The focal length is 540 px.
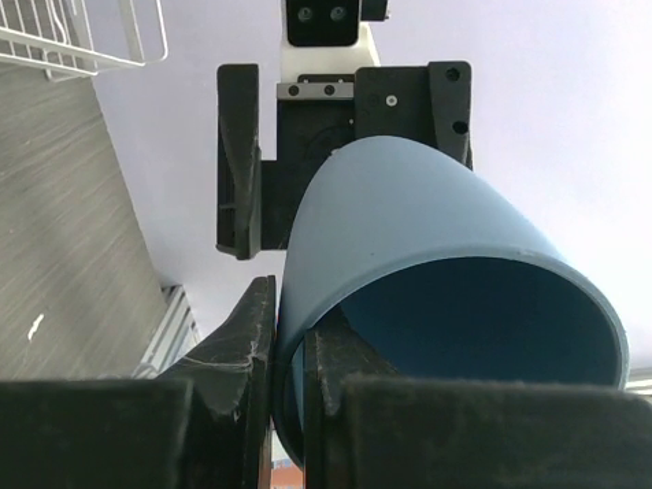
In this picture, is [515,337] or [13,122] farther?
[13,122]

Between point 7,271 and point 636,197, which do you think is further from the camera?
point 636,197

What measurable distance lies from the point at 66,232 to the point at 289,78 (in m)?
0.37

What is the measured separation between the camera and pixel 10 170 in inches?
19.00

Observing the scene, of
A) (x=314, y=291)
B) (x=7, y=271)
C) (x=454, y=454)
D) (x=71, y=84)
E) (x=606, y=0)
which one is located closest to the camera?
(x=454, y=454)

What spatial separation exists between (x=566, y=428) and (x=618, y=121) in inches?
33.75

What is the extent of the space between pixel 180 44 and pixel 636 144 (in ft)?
2.17

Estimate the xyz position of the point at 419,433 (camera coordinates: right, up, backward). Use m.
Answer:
(0.006, -0.011, -0.033)

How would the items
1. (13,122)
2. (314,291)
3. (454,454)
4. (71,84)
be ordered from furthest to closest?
1. (71,84)
2. (13,122)
3. (314,291)
4. (454,454)

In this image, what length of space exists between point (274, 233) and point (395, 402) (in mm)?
264

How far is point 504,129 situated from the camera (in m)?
0.77

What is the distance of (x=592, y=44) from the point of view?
722mm

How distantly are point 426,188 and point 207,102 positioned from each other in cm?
67.2

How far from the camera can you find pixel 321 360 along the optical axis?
0.09 m

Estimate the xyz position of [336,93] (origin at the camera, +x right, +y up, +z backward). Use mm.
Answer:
(5, 85, -300)

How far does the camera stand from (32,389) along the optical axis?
3.3cm

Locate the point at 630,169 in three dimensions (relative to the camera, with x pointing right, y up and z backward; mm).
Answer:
(446, 111, -804)

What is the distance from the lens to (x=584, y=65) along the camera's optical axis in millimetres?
734

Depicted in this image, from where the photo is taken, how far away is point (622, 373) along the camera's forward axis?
12.3 centimetres

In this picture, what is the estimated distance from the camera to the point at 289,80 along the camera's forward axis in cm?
30.6

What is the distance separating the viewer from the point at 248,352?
9.1cm

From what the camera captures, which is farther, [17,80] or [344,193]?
[17,80]

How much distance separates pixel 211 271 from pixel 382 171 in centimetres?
75.5
